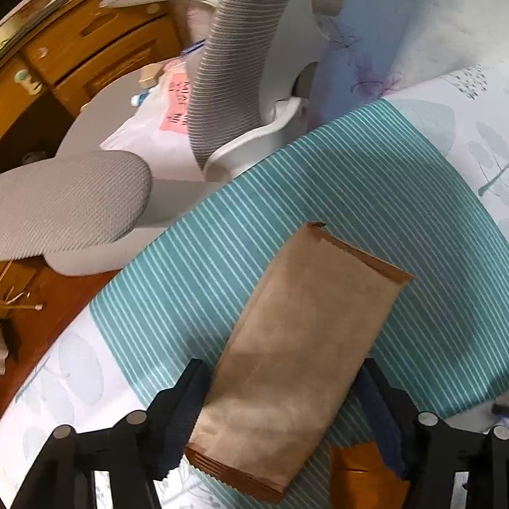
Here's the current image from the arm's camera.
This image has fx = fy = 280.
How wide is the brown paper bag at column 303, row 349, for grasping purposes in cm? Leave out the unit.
5.3
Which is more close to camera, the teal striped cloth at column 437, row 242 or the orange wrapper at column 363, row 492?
orange wrapper
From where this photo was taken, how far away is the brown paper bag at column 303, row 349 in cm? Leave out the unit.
10.5
